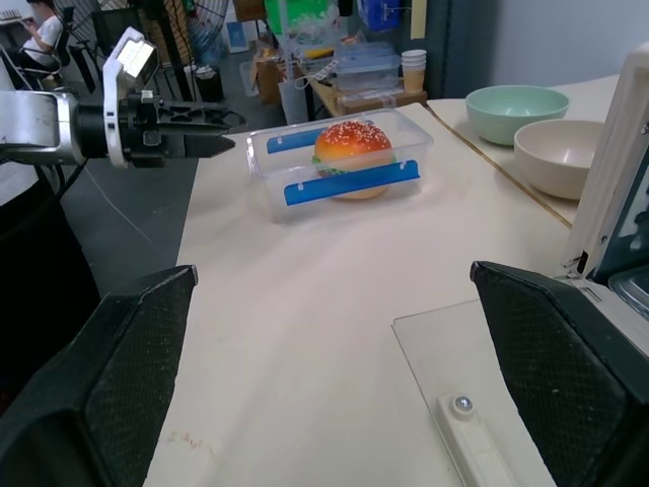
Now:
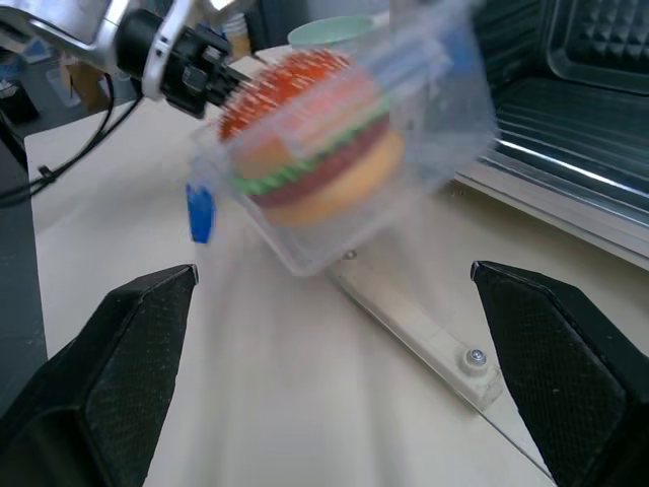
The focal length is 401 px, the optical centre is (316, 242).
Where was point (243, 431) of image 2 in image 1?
out of view
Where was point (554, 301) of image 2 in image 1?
on the gripper
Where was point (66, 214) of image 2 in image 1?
[207, 228]
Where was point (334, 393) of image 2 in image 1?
out of view
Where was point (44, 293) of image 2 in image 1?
hidden
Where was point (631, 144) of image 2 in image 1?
out of view
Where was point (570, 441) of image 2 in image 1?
on the gripper
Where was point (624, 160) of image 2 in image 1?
out of view
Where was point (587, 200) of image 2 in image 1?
out of view
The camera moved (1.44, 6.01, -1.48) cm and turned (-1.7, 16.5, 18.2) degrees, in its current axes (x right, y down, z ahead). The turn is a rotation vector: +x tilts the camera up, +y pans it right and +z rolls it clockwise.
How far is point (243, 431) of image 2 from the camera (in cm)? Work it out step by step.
Match in image 1: out of view, so can't triangulate
Depth ≈ 21.0 cm
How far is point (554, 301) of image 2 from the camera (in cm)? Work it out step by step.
Match in image 1: it moves with the camera, so can't triangulate
Depth ≈ 7.1 cm
